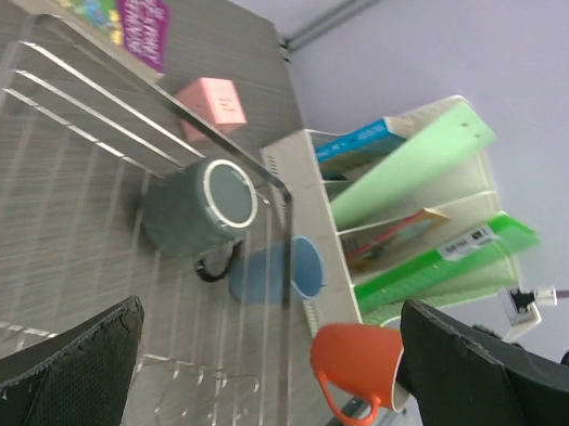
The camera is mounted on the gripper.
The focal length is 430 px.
1. Image question: is the dark grey mug at [201, 207] up or down from the light blue mug at [261, 288]?
[a] up [b] down
a
2. If the light blue mug at [261, 288] moves to the left, does it get farther from the gripper?
[a] No [b] Yes
b
3. Would the gripper be moving away from the orange mug at [355, 357] if it shifted to the right?
[a] Yes [b] No
b
4. Relative position in the image: is the dish rack at [41, 243] right or left of the orange mug at [355, 357]?
[a] left [b] right
a
5. moving the gripper 10 cm forward: do the fingertips end up short of the dark grey mug at [201, 207]?
[a] No [b] Yes
b
